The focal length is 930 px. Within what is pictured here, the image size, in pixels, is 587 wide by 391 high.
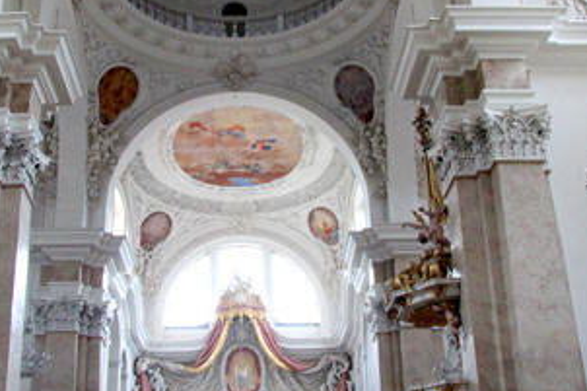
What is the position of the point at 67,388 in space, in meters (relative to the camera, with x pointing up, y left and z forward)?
(-3.31, 3.90, 15.95)

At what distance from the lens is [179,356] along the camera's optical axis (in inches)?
969

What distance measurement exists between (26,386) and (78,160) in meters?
4.19

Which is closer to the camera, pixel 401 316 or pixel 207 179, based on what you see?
pixel 401 316

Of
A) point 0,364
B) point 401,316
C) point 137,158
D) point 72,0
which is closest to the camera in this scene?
point 0,364

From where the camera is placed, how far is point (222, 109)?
21.7 m

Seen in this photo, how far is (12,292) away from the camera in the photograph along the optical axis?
10008 millimetres

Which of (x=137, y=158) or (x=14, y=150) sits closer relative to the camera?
(x=14, y=150)

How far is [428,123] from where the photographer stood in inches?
464

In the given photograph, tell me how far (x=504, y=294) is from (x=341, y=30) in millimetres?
9447

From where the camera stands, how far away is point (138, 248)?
78.2ft

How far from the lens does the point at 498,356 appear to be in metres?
9.67

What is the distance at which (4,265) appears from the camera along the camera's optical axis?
33.1 feet

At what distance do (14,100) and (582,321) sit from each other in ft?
22.8

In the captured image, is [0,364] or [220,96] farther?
[220,96]

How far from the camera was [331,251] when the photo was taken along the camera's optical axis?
25.2 m

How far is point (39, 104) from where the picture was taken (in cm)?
1141

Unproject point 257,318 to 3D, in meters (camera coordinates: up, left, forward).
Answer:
(-3.19, 0.95, 24.27)

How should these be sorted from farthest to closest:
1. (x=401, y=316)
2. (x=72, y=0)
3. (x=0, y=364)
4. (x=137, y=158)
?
(x=137, y=158) > (x=72, y=0) > (x=401, y=316) > (x=0, y=364)

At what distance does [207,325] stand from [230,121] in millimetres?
6356

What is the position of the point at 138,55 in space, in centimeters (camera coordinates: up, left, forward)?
(276, 305, 1810)

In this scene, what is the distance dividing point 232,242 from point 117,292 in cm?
694

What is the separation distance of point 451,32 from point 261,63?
8.33 metres
